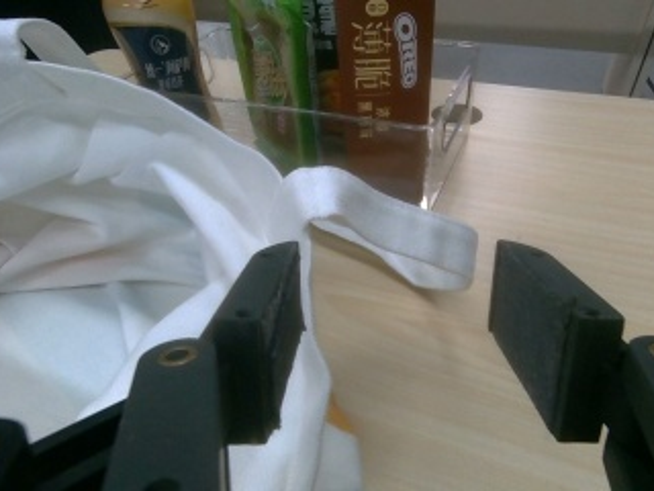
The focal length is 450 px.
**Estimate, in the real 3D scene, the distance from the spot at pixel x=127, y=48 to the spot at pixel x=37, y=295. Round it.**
Roughly 7 in.

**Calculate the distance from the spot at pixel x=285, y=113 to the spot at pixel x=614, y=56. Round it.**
approx 70 in

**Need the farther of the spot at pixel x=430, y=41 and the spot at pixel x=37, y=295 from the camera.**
Probably the spot at pixel x=37, y=295.

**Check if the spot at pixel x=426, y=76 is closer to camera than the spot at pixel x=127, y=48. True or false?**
true

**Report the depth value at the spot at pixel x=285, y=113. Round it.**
Estimated at 12 in.

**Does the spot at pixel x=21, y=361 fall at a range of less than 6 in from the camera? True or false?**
false

